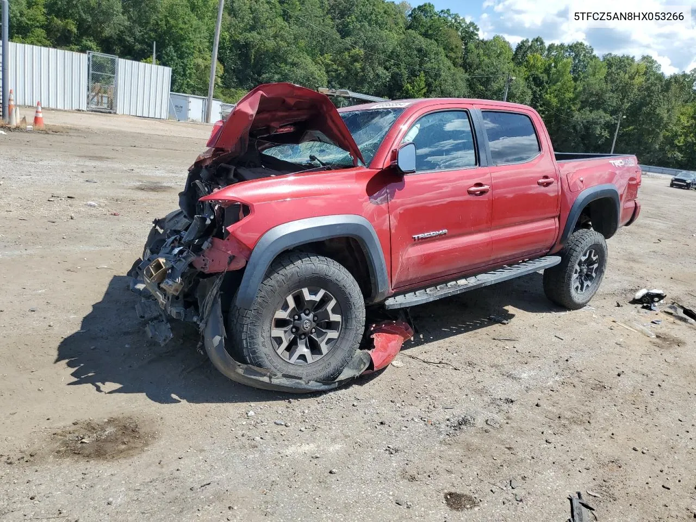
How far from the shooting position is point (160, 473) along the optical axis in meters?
2.96

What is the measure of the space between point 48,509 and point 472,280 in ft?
11.2

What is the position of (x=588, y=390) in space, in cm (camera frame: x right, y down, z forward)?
(179, 96, 425)

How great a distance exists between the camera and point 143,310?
13.7 ft

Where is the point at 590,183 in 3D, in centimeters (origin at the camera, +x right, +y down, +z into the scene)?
(243, -78, 570)

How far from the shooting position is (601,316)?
594 centimetres

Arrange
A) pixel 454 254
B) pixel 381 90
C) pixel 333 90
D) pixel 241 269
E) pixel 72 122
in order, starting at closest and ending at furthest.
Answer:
1. pixel 241 269
2. pixel 454 254
3. pixel 333 90
4. pixel 72 122
5. pixel 381 90

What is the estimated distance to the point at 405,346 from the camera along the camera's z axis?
477cm

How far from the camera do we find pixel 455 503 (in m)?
2.91

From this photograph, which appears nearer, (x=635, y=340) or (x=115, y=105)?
(x=635, y=340)

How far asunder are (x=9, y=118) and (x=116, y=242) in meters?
13.4

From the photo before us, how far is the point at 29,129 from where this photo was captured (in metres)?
17.8

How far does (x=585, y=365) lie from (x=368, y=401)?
6.55 feet

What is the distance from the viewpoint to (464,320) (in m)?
5.46

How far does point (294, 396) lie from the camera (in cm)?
383

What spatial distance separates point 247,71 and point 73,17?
78.0ft

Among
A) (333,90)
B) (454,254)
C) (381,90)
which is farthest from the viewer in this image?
(381,90)

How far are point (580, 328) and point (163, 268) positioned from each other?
156 inches

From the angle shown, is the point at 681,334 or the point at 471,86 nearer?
the point at 681,334

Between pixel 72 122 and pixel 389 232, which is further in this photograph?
pixel 72 122

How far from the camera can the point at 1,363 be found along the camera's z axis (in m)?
3.92

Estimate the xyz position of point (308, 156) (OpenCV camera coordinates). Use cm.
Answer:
(-32, -84, 459)

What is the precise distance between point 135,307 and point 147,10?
2402 inches
